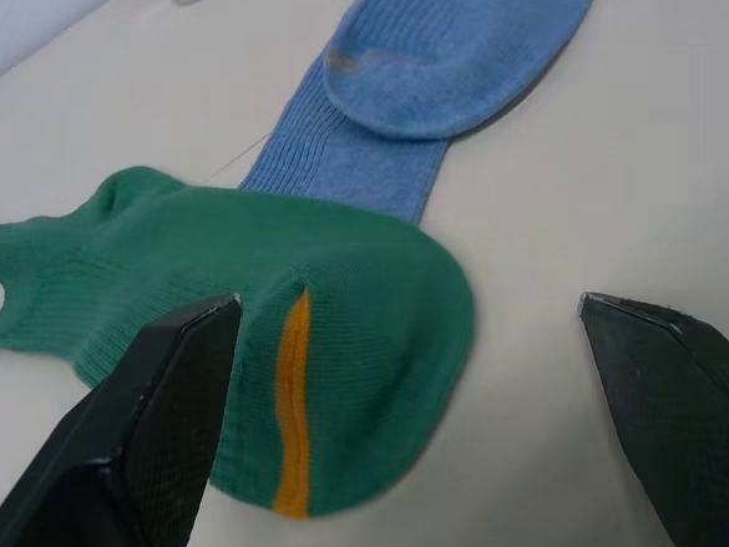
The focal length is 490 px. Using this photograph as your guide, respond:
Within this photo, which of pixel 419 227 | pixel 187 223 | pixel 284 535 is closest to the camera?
pixel 284 535

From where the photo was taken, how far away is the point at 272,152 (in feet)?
0.565

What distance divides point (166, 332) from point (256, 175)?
0.358 ft

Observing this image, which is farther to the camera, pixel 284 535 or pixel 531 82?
pixel 531 82

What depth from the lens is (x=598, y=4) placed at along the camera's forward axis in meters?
0.155

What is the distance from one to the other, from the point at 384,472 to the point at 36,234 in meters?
0.175

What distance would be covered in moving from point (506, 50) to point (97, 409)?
14.5 cm

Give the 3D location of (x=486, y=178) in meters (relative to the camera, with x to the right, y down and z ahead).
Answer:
(0.033, -0.026, 0.133)

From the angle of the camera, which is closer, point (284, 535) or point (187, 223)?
point (284, 535)

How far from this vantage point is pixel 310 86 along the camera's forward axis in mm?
176

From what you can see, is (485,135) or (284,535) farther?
(485,135)

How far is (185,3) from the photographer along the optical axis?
1.121ft

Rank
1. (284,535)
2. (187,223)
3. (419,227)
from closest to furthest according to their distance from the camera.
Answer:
(284,535), (419,227), (187,223)

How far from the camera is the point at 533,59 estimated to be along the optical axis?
146mm

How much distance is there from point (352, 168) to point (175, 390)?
10.1cm

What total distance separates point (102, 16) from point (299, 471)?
1.549ft

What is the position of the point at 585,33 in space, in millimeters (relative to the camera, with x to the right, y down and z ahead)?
(69, -75, 150)

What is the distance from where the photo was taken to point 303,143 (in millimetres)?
167

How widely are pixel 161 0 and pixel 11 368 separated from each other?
1.042 feet

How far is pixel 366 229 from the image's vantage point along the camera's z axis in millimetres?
130

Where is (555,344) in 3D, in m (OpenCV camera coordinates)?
(0.039, 0.014, 0.100)

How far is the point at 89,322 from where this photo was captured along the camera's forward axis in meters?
0.162

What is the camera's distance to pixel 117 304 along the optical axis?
0.151m
